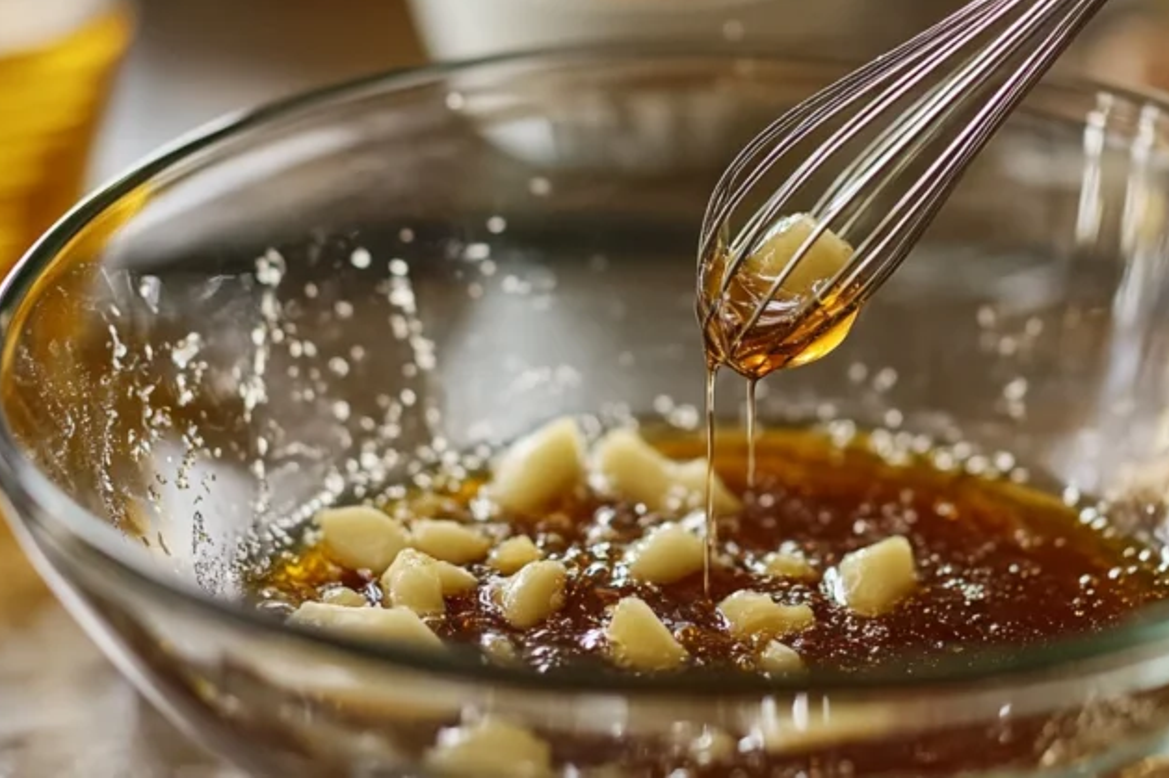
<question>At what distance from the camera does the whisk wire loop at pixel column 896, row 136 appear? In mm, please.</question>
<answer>555 mm.</answer>
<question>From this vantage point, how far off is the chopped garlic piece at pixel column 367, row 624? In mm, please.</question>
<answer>511 mm.</answer>
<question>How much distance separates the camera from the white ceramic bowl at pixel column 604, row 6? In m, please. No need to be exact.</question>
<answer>0.77 m.</answer>
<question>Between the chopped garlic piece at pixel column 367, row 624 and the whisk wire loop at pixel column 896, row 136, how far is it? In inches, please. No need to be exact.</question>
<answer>5 in.</answer>
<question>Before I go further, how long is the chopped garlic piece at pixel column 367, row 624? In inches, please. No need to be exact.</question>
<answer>1 in.</answer>
